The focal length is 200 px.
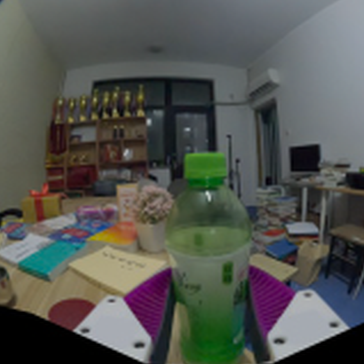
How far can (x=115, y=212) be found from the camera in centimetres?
84.0

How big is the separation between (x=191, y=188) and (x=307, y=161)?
2534 millimetres

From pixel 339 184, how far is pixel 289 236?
2.203 feet

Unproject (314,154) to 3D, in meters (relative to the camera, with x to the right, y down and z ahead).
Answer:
(1.551, -0.344, 1.974)

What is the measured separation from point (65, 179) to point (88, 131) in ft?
2.90

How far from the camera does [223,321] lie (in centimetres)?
10.2

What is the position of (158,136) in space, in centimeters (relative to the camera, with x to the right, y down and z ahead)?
(-41.5, -80.1, 344.7)

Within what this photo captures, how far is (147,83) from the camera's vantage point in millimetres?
3338

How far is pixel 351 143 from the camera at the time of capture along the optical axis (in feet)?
4.86

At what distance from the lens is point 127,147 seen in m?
3.21

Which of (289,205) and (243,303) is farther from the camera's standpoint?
(289,205)

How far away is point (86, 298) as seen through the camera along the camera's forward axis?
0.27 meters

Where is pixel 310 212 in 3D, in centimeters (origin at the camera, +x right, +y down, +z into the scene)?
(160.4, 37.1, 213.2)

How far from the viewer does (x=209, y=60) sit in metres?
3.35

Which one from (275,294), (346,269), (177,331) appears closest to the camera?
(275,294)

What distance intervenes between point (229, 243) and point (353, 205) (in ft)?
7.42

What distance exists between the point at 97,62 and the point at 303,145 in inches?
146.80

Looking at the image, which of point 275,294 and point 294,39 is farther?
point 294,39

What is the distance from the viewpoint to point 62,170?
2.91 meters

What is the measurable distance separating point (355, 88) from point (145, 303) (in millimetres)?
2322

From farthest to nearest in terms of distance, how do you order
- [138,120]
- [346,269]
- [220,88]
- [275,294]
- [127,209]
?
[220,88] > [138,120] > [346,269] > [127,209] > [275,294]

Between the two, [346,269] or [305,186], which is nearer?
[346,269]

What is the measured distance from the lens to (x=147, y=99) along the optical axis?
11.026ft
